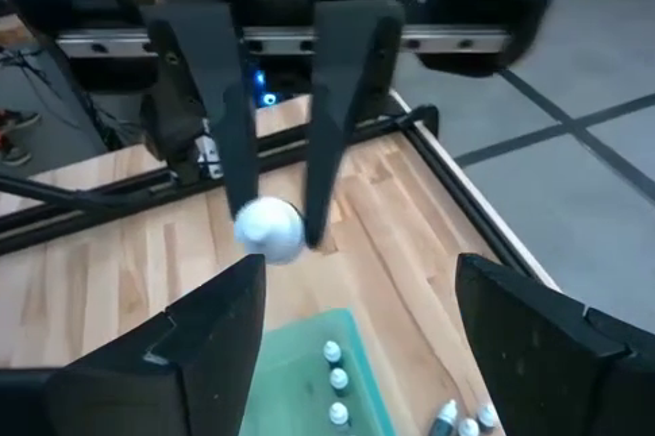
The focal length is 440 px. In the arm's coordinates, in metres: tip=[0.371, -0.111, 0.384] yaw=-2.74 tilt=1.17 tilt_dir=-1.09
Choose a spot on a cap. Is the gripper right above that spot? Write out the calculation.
Cap: at (270, 227)
Going straight down, the gripper lands: below the image
Offset right in the image ≈ -0.024 m
Offset up in the image ≈ 0.010 m
Image right, in the arm's axes = (cos(yaw), sin(yaw)) = (cos(-2.74), sin(-2.74)) = (-0.920, -0.391)
Image up, in the arm's axes = (-sin(yaw), cos(yaw)) = (0.391, -0.920)
Move = offset right * image right + offset up * image up = -0.024 * (-0.920, -0.391) + 0.010 * (0.391, -0.920) = (0.026, 0.000) m
New position = tip + move = (0.371, -0.111) + (0.026, 0.000) = (0.397, -0.111) m
Length of the move = sqrt(0.026^2 + 0.000^2) = 0.026 m
Lined up (within 0.02 m)? 0.026 >= 0.02, so no
